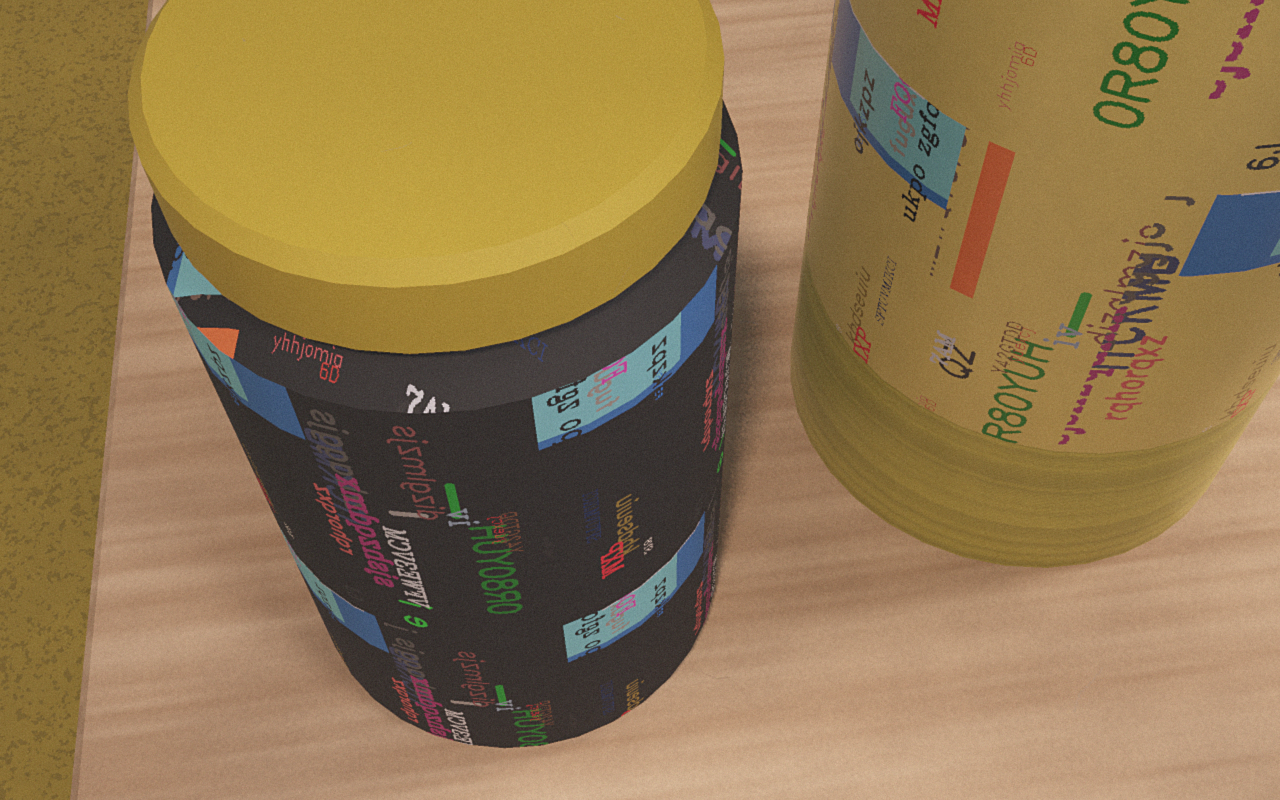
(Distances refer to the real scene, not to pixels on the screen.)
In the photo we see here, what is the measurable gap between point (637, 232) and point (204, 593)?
0.148 meters

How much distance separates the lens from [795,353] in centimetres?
27.3

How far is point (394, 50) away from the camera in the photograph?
154 millimetres

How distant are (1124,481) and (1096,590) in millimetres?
30

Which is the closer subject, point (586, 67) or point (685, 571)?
point (586, 67)

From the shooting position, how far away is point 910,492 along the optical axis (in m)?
0.251

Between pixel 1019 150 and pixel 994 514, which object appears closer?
pixel 1019 150

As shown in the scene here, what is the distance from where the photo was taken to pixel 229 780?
237mm

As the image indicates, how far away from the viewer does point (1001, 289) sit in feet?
0.654

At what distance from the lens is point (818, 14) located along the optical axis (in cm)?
34.6

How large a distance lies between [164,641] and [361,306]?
13.7cm

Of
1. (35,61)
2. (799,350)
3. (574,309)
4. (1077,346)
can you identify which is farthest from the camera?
(35,61)

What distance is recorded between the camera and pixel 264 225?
0.457ft

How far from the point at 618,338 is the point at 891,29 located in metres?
0.064

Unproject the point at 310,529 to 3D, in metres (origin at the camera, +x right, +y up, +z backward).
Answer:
(-0.044, -0.017, -0.186)

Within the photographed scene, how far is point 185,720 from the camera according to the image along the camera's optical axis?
9.58 inches

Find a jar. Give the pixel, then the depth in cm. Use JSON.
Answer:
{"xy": [464, 327], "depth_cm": 14.3}

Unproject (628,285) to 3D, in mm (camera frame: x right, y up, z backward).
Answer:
(-1, 12, -151)
